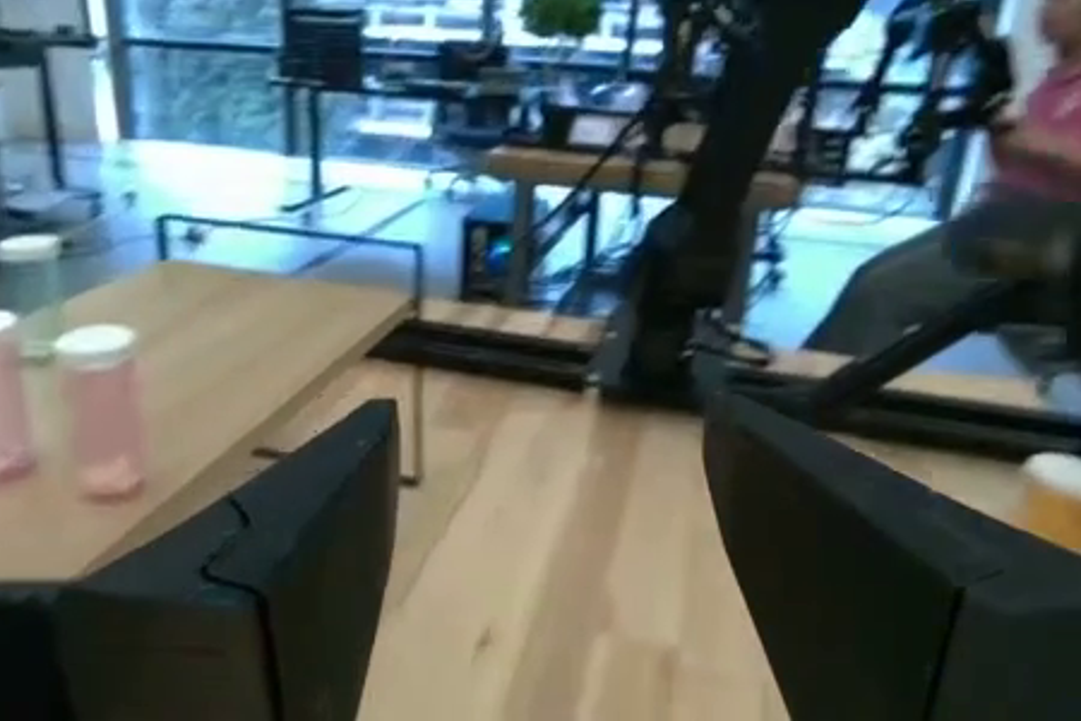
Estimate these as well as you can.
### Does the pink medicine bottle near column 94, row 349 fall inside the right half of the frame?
No.

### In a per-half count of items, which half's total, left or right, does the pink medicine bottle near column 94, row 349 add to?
Left.

